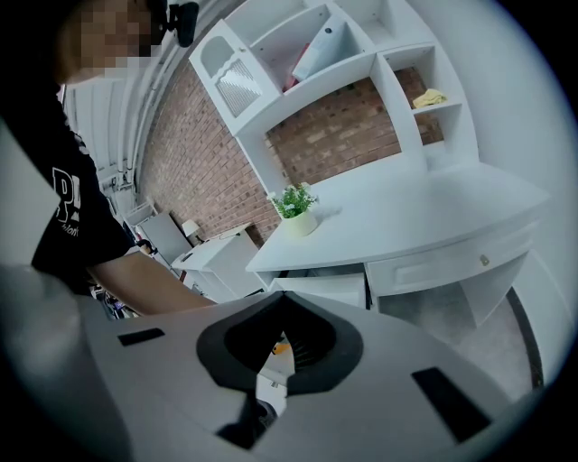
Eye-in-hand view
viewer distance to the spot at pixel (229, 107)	49.8 cm
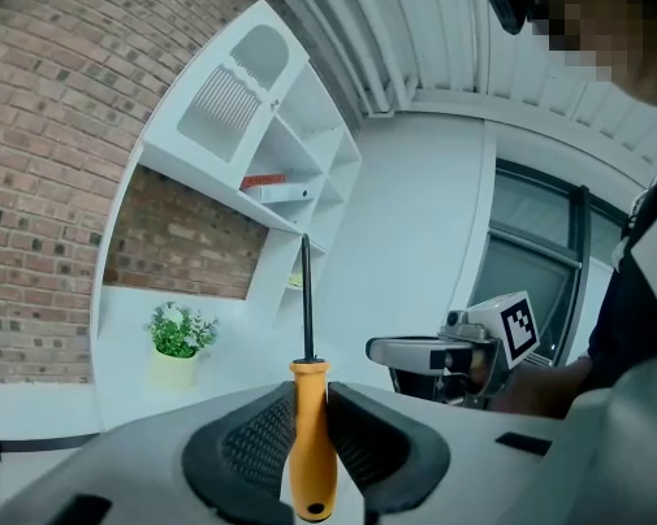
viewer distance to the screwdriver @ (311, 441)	8.8 cm
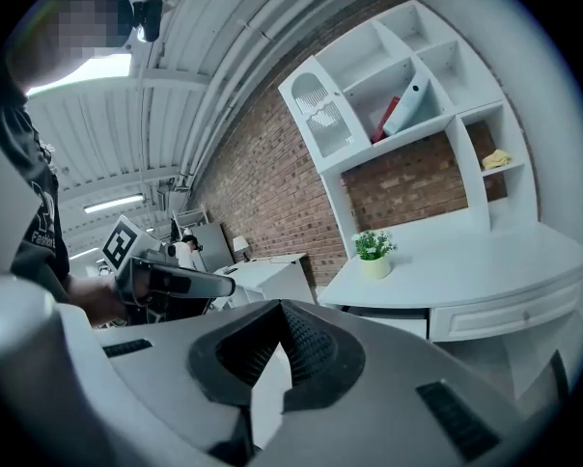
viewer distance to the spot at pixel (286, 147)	117.3 cm
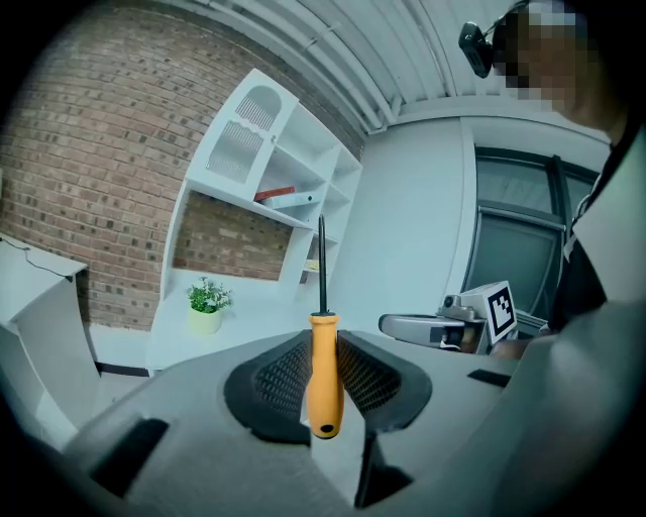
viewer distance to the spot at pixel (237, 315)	61.0 cm
